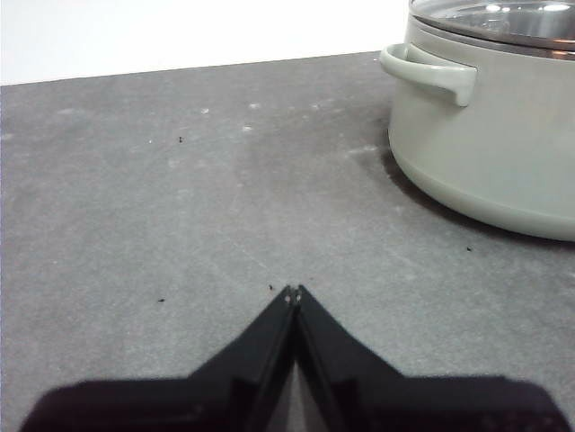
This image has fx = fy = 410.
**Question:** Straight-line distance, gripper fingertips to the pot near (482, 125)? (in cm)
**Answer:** 19.7

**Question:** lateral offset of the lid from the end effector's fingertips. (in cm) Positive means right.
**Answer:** 23.0

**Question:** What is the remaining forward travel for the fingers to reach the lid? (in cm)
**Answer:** 31.4

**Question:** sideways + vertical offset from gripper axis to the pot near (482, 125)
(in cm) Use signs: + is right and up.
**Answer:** [12.1, 3.4]

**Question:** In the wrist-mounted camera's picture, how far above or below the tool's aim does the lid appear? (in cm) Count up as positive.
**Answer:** 10.8

